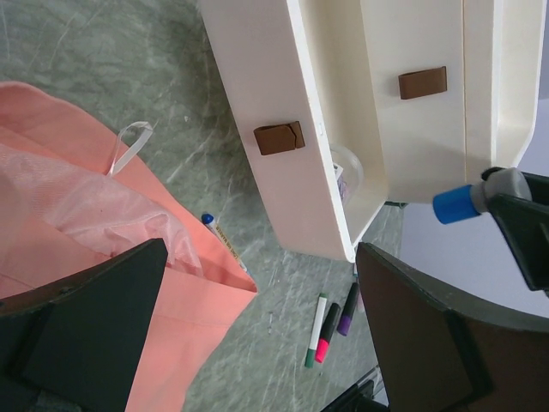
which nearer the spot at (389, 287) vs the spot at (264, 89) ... spot at (389, 287)
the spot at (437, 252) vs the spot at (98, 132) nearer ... spot at (98, 132)
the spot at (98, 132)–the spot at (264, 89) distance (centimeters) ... 12.7
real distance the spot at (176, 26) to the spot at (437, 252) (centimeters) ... 85.9
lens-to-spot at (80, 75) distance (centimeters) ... 25.1
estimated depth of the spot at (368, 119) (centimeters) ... 33.0
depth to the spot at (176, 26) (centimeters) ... 31.5
